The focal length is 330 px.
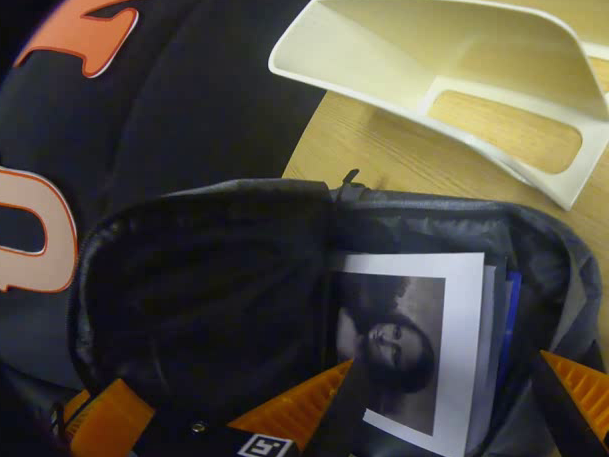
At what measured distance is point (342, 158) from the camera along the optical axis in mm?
453

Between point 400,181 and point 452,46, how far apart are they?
0.584 ft

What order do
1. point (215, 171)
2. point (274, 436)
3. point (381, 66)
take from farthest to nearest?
point (215, 171)
point (381, 66)
point (274, 436)

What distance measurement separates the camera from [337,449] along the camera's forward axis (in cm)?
9.1

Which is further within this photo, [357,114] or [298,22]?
[357,114]

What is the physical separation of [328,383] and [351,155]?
36.6 cm

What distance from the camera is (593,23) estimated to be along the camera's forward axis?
122 millimetres

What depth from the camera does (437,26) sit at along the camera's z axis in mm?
184

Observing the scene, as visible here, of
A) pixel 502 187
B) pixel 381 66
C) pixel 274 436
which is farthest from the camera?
pixel 381 66

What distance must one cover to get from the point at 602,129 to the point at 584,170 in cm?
4.2

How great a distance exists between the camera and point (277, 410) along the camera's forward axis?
10.8cm

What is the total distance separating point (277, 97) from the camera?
0.511 metres

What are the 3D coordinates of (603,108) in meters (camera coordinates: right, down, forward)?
(0.192, -0.102, 0.134)

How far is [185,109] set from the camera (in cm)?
44.8

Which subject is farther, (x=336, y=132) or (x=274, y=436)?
(x=336, y=132)

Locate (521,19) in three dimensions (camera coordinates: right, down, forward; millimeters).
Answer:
(97, -131, 107)

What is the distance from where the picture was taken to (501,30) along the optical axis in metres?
0.134

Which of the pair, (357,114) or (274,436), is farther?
(357,114)

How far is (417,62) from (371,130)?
0.432 ft

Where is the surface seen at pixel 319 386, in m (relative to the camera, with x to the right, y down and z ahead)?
(0.001, 0.077, 0.127)

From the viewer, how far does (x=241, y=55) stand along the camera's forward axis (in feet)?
1.437

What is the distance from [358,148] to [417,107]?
0.118 m

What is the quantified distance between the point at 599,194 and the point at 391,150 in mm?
251
